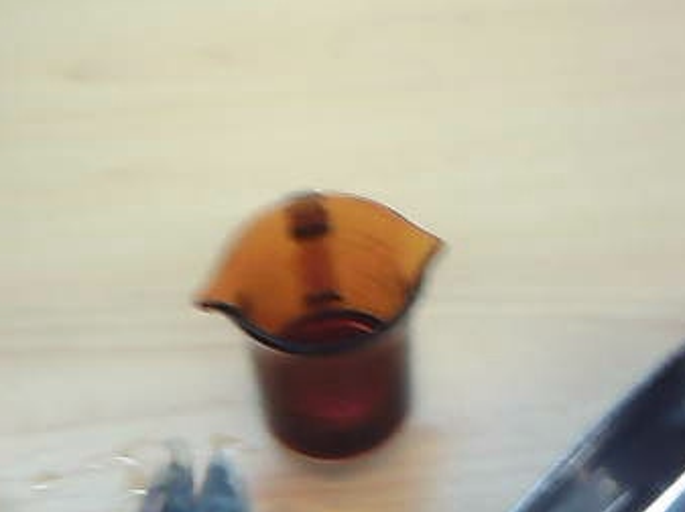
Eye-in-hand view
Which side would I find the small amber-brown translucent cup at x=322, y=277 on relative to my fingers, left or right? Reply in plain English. In this image, the small amber-brown translucent cup at x=322, y=277 sits on the gripper's right.
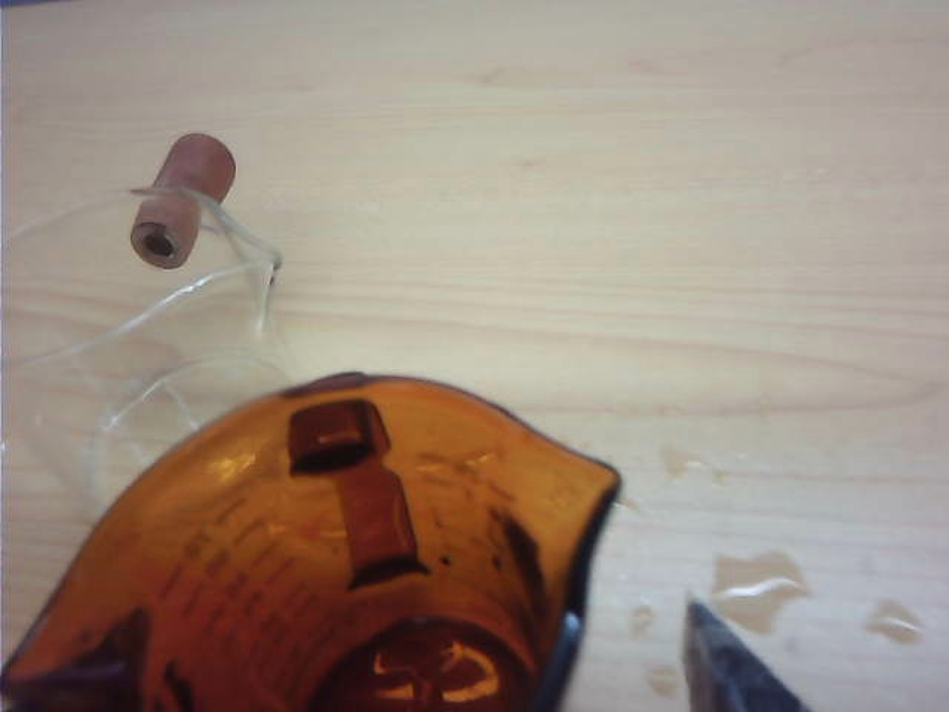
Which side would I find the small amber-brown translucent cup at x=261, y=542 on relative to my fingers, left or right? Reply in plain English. In this image, the small amber-brown translucent cup at x=261, y=542 sits on the gripper's left.
